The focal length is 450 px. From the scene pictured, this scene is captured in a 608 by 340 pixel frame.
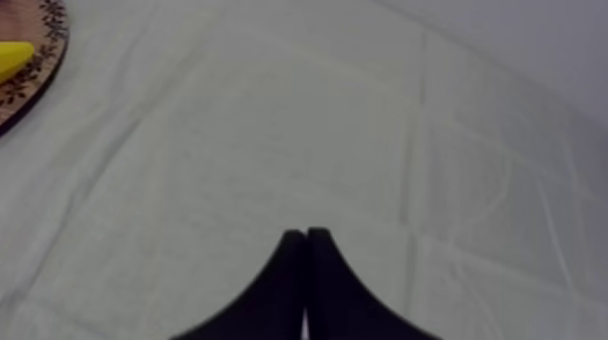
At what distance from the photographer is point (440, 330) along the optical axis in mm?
288

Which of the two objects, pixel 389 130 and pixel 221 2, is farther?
pixel 221 2

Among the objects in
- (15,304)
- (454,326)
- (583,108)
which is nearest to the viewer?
(15,304)

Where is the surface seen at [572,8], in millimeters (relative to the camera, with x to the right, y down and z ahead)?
(367, -223, 510)

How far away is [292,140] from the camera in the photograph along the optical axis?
0.380 m

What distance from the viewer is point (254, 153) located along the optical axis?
362 mm

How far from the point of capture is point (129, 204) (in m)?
0.303

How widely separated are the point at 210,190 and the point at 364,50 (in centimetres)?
27.2

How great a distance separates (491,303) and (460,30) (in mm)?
406

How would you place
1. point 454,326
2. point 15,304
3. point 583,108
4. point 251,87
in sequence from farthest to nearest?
1. point 583,108
2. point 251,87
3. point 454,326
4. point 15,304

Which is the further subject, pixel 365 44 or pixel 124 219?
pixel 365 44

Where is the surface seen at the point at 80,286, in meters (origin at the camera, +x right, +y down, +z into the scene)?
(-0.142, 0.073, 0.253)

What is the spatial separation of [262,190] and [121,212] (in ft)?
0.349

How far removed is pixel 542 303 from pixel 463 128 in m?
0.208

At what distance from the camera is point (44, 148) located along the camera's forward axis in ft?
1.036

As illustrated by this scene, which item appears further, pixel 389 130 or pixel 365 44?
pixel 365 44

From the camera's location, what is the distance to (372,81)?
46.9 cm

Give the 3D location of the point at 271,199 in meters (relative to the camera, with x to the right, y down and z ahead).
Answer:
(-0.024, 0.022, 0.334)

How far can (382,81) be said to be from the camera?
473 millimetres

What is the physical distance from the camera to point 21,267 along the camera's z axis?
0.250m

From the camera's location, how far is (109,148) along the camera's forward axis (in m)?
0.330

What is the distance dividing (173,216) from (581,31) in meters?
0.575

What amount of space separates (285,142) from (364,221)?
94mm
